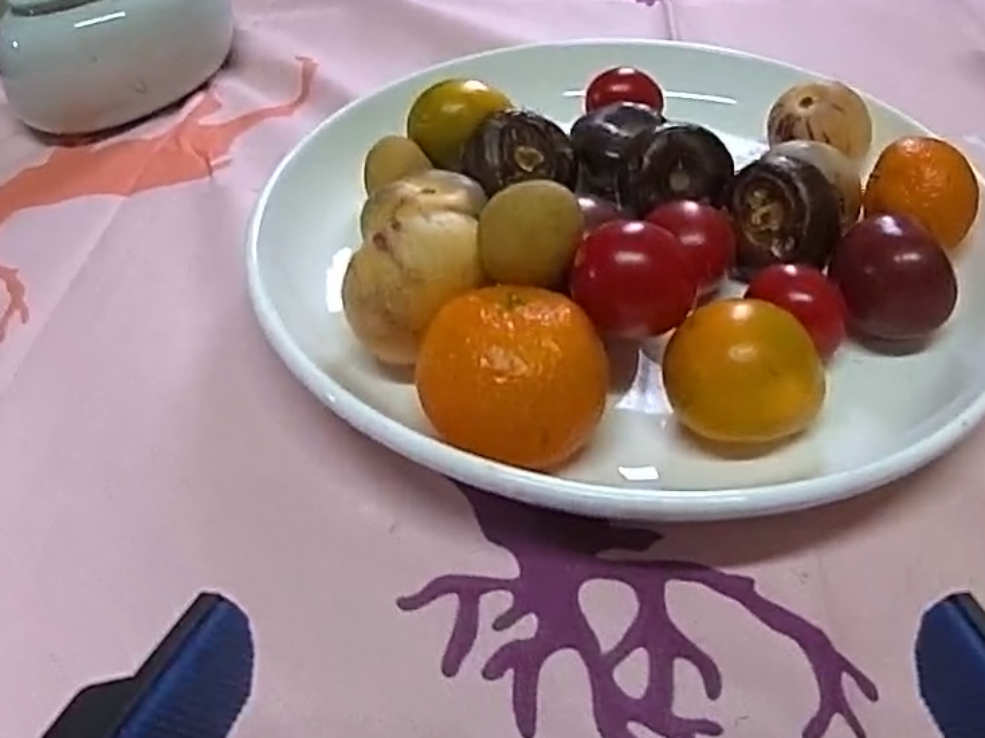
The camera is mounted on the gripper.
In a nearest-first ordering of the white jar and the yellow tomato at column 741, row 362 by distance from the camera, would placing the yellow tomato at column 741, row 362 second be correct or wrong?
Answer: wrong
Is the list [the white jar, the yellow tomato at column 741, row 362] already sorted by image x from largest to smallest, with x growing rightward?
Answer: no
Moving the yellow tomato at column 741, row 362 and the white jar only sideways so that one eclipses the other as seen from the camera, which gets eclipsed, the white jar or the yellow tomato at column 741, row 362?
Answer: the white jar
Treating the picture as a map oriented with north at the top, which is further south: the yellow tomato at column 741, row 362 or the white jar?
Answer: the yellow tomato
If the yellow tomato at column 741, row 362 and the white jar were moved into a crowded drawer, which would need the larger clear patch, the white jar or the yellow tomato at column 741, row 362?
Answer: the white jar
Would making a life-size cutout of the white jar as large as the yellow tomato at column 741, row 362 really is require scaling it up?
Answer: no
